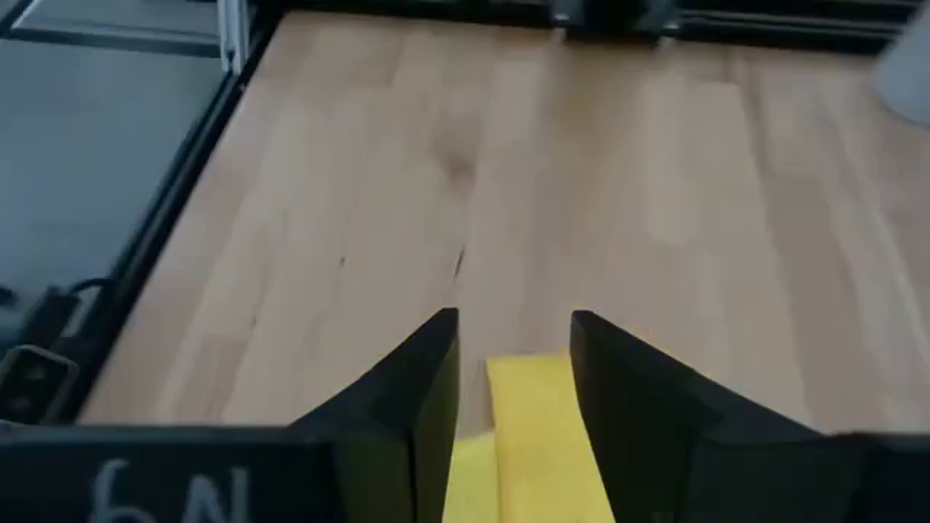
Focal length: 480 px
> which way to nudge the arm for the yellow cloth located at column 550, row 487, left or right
Right
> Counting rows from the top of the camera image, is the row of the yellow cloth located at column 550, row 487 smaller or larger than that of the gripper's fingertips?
Larger
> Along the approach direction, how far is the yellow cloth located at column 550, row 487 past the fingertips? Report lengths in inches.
4.8 inches
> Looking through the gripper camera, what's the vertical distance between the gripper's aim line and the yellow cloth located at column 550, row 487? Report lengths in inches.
Down: 6.8 inches
